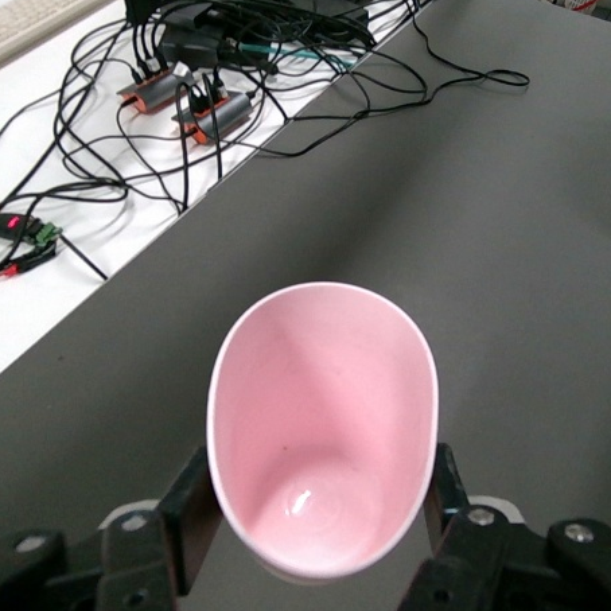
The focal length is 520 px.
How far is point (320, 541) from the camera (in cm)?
18.8
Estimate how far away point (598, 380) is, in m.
0.518
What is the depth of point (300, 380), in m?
0.179
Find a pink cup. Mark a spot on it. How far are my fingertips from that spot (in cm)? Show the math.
Where the fingertips would meet: at (324, 492), depth: about 16.4 cm
Pink cup: at (320, 417), depth: about 19.3 cm
Forward = object depth - fingertip depth = 19.3 - 16.4 = 2.9 cm
Right of the fingertips: about -0.3 cm
Down from the fingertips: about -1.7 cm
Straight-line distance = sqrt(forward^2 + right^2 + down^2) = sqrt(2.9^2 + (-0.3)^2 + (-1.7)^2) = 3.4 cm
